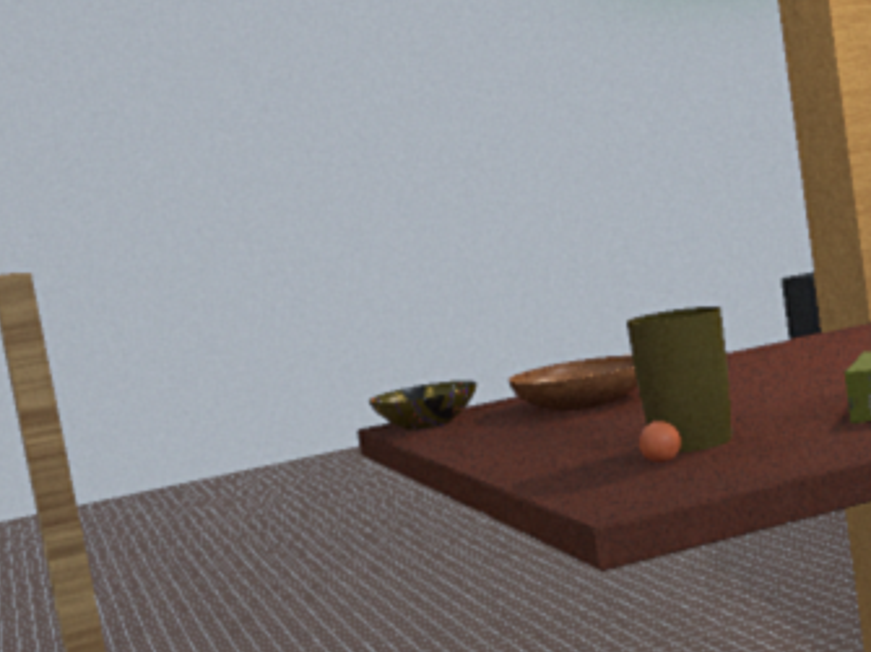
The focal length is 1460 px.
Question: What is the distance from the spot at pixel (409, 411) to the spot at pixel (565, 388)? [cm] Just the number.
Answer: 16

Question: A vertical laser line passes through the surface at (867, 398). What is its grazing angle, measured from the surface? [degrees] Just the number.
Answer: 0

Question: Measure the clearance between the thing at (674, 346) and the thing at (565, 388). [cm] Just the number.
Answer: 20

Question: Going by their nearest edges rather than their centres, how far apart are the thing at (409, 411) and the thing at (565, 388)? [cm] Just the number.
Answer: 4

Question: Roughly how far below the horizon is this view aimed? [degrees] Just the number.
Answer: 5

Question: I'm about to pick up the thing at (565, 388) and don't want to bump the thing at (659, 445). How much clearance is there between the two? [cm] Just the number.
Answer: 27

